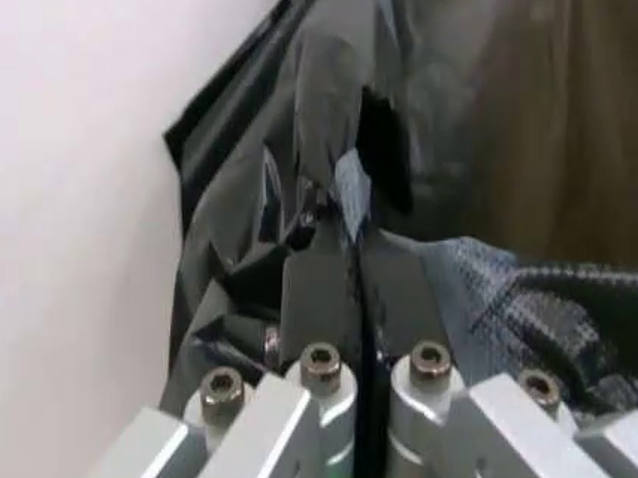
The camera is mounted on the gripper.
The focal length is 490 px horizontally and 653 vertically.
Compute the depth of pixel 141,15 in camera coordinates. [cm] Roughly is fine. approx. 33 cm
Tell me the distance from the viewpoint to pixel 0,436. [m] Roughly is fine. approx. 0.38 m
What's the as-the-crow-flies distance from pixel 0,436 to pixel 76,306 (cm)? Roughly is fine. approx. 11 cm
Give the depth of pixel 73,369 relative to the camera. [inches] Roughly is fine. approx. 15 in
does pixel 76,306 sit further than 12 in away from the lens yes
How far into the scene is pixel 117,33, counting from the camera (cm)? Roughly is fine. approx. 33 cm
